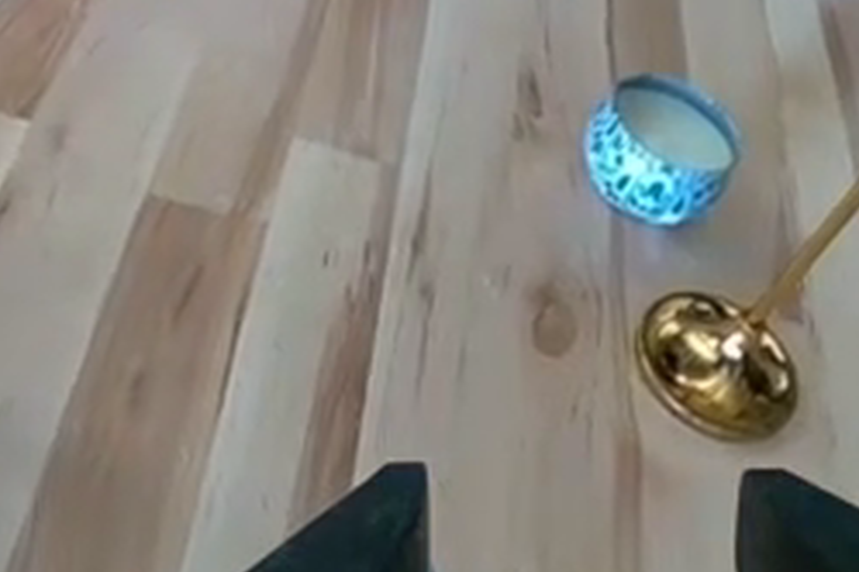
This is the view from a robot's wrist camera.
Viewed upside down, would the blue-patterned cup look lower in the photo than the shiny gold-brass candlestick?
Yes

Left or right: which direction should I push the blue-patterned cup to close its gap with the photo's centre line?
Left

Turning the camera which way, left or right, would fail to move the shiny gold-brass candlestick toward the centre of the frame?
Left

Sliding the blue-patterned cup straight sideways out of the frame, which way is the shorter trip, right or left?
Right

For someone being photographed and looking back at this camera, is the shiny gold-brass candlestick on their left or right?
Left

